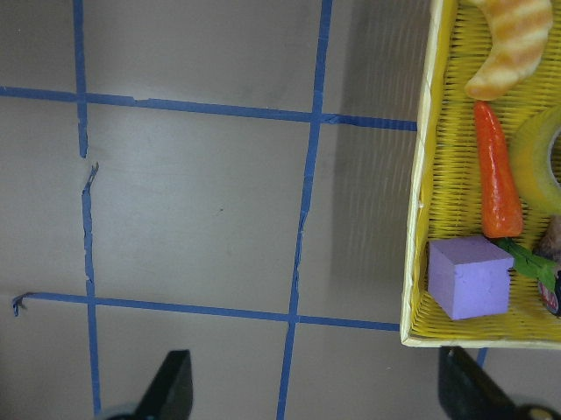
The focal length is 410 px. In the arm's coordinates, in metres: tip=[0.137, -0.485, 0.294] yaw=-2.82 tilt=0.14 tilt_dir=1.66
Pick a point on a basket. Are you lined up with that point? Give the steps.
Basket: at (444, 201)
Spot straight below the gripper: (302, 200)
Gap right in the picture ≈ 0.154 m
Gap up in the picture ≈ -0.001 m
Picture right, in the arm's axes = (cos(yaw), sin(yaw)) = (cos(-2.82), sin(-2.82)) = (-0.949, -0.316)
Picture up, in the arm's axes = (-sin(yaw), cos(yaw)) = (0.316, -0.949)
Move = gap right * picture right + gap up * picture up = 0.154 * (-0.949, -0.316) + (-0.001) * (0.316, -0.949) = (-0.146, -0.048) m
Goal = tip + move = (0.137, -0.485) + (-0.146, -0.048) = (-0.009, -0.533) m
Length of the move = sqrt((-0.146)^2 + (-0.048)^2) = 0.154 m
Lined up (within 0.02 m)? 0.154 >= 0.02, so no
